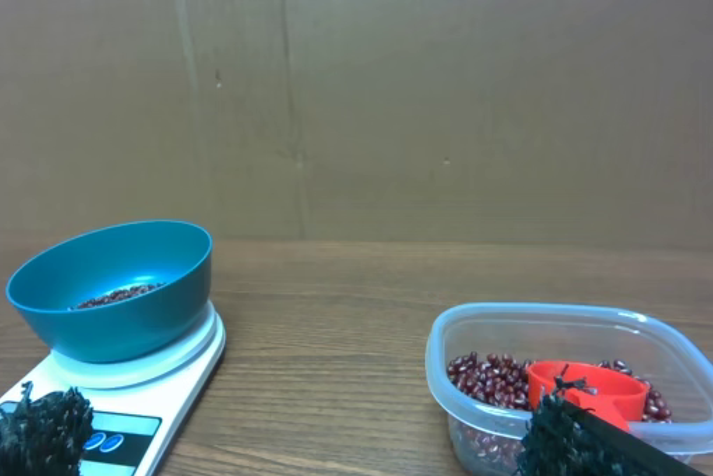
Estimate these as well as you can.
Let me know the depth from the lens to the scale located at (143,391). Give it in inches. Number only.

13.8

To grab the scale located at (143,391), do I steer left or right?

left

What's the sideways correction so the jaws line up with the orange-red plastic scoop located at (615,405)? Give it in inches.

6.6 right

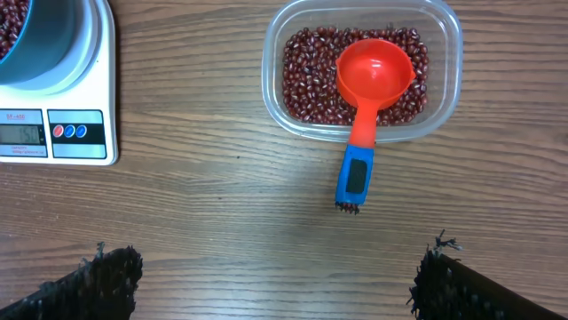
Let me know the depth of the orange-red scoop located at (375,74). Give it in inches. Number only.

10.7

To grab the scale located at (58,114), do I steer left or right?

left

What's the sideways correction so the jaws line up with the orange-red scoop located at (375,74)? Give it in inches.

3.5 right

